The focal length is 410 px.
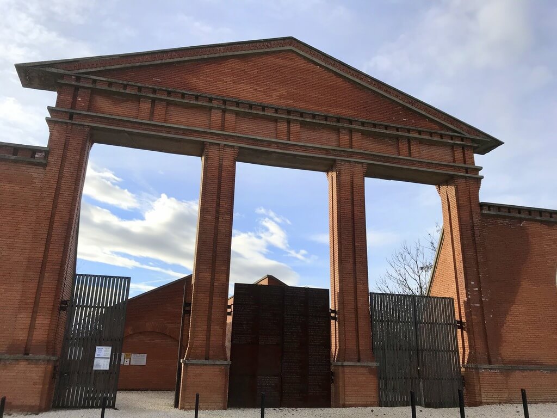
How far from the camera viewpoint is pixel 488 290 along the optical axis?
46.7 ft

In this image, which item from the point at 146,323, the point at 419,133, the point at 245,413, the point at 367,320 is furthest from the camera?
the point at 146,323

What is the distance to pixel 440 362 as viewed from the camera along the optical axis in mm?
13602

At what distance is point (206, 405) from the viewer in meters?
11.1

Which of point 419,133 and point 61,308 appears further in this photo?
point 419,133

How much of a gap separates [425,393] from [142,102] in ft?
42.5

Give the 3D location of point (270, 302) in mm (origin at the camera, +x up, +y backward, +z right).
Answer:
(-2850, -12578, -256)

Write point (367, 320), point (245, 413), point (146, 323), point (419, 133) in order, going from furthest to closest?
point (146, 323), point (419, 133), point (367, 320), point (245, 413)

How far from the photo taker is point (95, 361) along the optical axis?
1130 centimetres

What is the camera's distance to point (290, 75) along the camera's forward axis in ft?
49.6

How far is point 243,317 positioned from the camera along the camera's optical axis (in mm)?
12266

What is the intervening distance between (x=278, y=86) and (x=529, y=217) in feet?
34.4

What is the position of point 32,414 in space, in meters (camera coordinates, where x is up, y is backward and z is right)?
(-4.93, -9.95, -5.91)

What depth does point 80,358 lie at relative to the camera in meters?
11.2

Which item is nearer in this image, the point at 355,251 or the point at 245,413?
the point at 245,413

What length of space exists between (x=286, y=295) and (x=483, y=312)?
6835 millimetres

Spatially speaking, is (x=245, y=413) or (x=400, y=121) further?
(x=400, y=121)

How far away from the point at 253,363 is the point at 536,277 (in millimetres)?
10615

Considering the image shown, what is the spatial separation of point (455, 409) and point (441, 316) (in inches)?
113

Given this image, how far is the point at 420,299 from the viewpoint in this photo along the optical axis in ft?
46.6

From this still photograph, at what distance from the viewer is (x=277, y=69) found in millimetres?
15078

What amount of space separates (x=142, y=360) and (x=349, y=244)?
40.0 feet

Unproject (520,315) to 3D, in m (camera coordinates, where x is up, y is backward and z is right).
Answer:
(-3.69, -14.37, 8.39)
